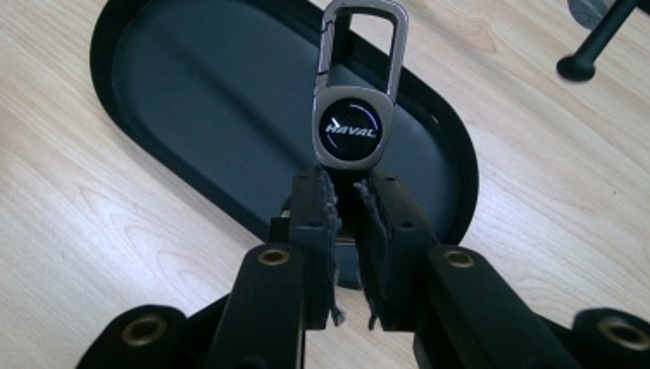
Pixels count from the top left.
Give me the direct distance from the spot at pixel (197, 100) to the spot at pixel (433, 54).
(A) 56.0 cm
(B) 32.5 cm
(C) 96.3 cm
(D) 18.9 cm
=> D
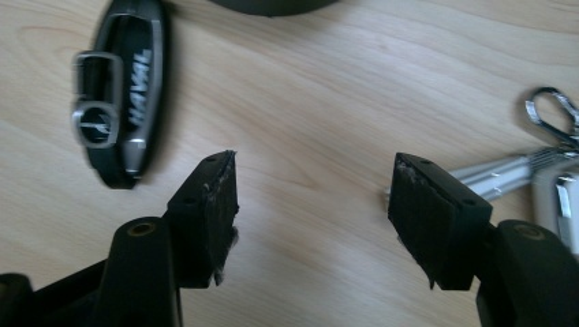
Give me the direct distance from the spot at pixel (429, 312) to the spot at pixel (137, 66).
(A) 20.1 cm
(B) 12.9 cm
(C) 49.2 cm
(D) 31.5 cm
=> A
